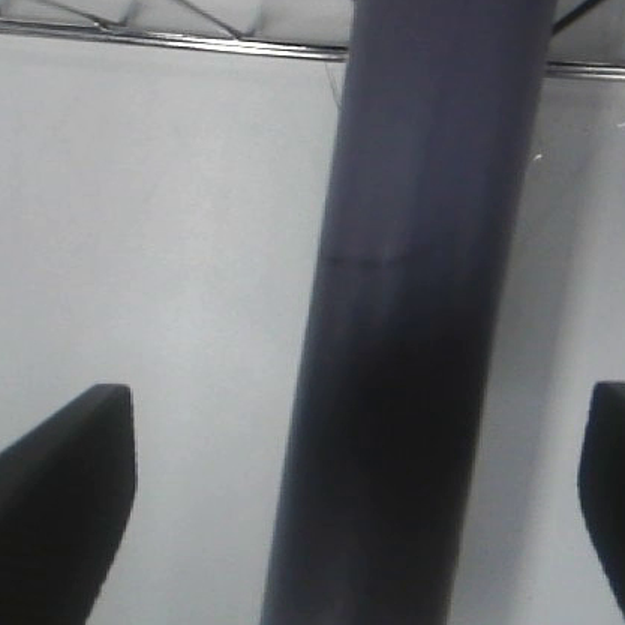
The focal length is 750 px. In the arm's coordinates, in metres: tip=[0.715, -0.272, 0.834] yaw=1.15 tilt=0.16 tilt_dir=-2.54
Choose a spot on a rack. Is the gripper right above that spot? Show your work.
Rack: pixel (219, 36)
Where the gripper would land: (360, 437)
Error right in the picture ≈ -0.051 m
Error up in the picture ≈ 0.059 m
Picture right, in the arm's axes = (cos(yaw), sin(yaw)) = (cos(1.15), sin(1.15)) = (0.408, 0.913)
Picture up, in the arm's axes = (-sin(yaw), cos(yaw)) = (-0.913, 0.408)
Move = error right · picture right + error up · picture up = -0.051 · (0.408, 0.913) + 0.059 · (-0.913, 0.408) = (-0.075, -0.022) m
Goal = tip + move = (0.715, -0.272) + (-0.075, -0.022) = (0.640, -0.294) m
Length of the move = √((-0.075)² + (-0.022)²) = 0.078 m
Lined up (within 0.02 m)? 0.078 ≥ 0.02, so no
